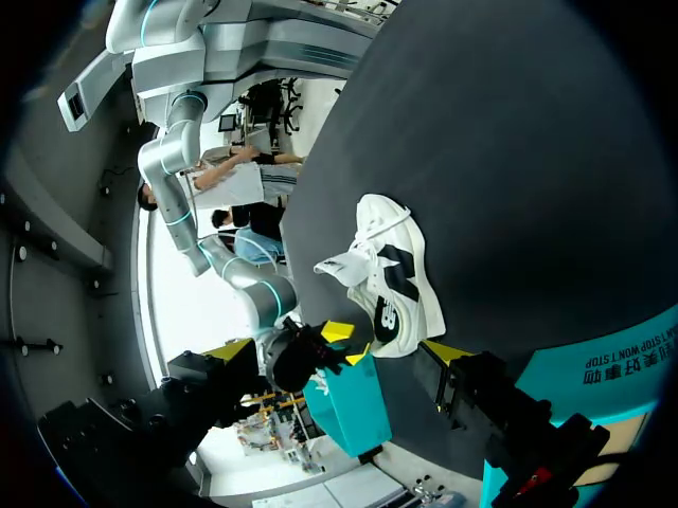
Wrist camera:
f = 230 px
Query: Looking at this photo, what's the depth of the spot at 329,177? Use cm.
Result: Approx. 61.2 centimeters.
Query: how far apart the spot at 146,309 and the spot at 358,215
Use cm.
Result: Approx. 348.3 centimeters.
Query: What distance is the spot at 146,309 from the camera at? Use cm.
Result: Approx. 231.6 centimeters.
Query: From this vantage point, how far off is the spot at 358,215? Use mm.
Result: Approx. 408 millimeters.
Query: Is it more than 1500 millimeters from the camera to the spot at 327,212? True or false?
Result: False.
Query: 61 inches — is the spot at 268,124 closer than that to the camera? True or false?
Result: False.
